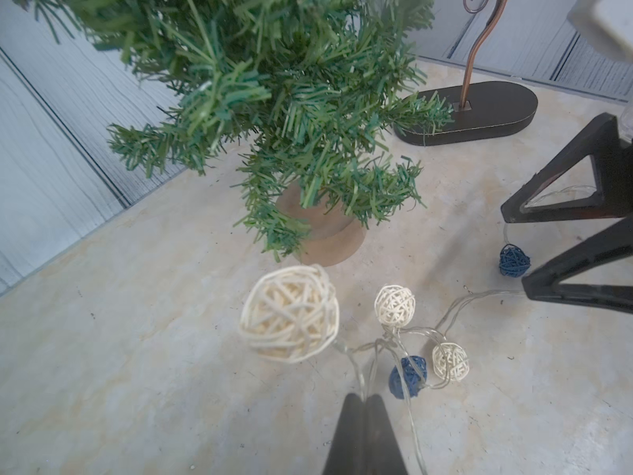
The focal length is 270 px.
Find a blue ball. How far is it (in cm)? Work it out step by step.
Location: (514, 259)
Edges: (511, 276), (517, 246)
Span in the image = √((517 - 511)² + (276 - 246)²) = 31 px
Physical span ≈ 3.0 cm
Depth = focal length · physical span / span in the image = 270 · 3.0 / 31 = 26.1 cm
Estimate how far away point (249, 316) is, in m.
0.105
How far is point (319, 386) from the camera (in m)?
0.248
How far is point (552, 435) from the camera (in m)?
0.208
